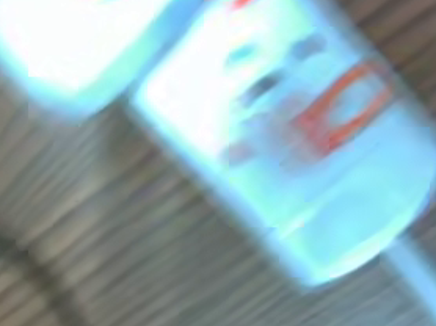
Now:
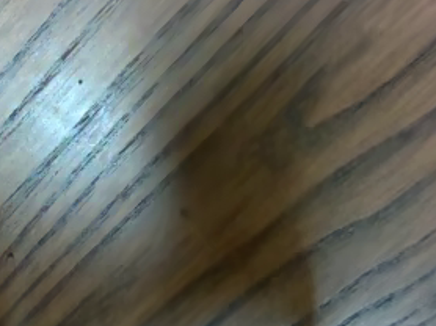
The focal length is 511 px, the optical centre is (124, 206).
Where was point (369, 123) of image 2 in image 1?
out of view
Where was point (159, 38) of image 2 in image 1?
out of view
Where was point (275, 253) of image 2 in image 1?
out of view
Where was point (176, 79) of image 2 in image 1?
out of view
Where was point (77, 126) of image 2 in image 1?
out of view
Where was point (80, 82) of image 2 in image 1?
out of view
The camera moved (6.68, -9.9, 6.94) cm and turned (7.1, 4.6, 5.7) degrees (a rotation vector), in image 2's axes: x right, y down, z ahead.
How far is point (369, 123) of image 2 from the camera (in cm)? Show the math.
Match in image 1: out of view, so can't triangulate
Depth ≈ 10.8 cm
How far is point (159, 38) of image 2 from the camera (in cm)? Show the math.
Match in image 1: out of view, so can't triangulate
Depth ≈ 10.8 cm
